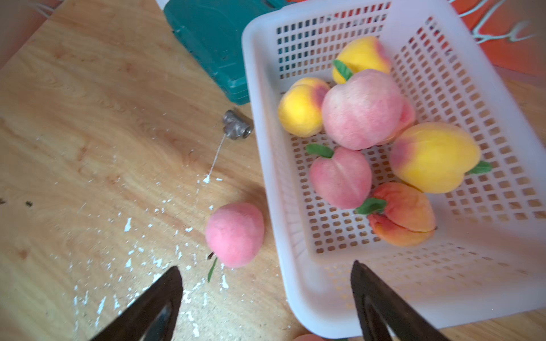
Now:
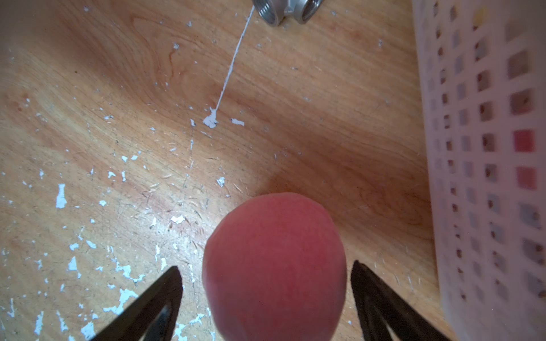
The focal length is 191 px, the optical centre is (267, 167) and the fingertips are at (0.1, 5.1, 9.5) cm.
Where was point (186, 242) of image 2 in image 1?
[193, 241]
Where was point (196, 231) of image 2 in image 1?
[197, 234]
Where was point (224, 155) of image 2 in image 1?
[212, 195]
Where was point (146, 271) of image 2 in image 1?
[170, 261]
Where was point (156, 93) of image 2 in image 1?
[182, 170]
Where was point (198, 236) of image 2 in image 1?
[199, 237]
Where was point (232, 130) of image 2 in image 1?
[216, 183]
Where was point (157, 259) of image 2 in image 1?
[177, 253]
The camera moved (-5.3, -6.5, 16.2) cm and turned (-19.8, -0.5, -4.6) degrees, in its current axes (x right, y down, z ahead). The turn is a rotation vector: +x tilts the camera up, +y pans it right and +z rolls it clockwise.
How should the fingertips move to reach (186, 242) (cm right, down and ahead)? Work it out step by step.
Match in image 1: (193, 241)
Lens distortion: small
With the camera's turn undone = (193, 241) rotated by (19.8, 0.5, 4.6) degrees = (197, 166)
Disparity in y = 166 - 242 = -76 px
Pixels from centre = 166 - 167 = -1 px
Depth = (focal length × move down - pixels from centre × move ahead) / disparity = (191 × (-6.5) - (-1) × 16.2) / (-76) = (-1241.5 - (-16.2)) / (-76) = -1225.3 / (-76) = 16.1 cm
Right of the camera ≈ -6.8 cm
Down from the camera ≈ 5.9 cm
Offset = (right, down, depth) - fingertips = (-6.8, 5.9, 16.1) - (0.1, 5.1, 9.5) = (-6.9, 0.8, 6.6) cm
Between the fingers? no
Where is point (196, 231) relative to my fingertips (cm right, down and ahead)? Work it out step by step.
Match in image 1: (197, 234)
Lens distortion: small
With the camera's turn undone = (197, 234) rotated by (19.8, 0.5, 4.6) degrees = (200, 160)
Disparity in y = 160 - 231 = -71 px
Pixels from centre = 160 - 167 = -7 px
Depth = (focal length × move down - pixels from centre × move ahead) / disparity = (191 × (-6.5) - (-7) × 16.2) / (-71) = (-1241.5 - (-113.4)) / (-71) = -1128.1 / (-71) = 15.9 cm
Right of the camera ≈ -6.0 cm
Down from the camera ≈ 4.9 cm
Offset = (right, down, depth) - fingertips = (-6.0, 4.9, 15.9) - (0.1, 5.1, 9.5) = (-6.1, -0.2, 6.4) cm
Between the fingers? no
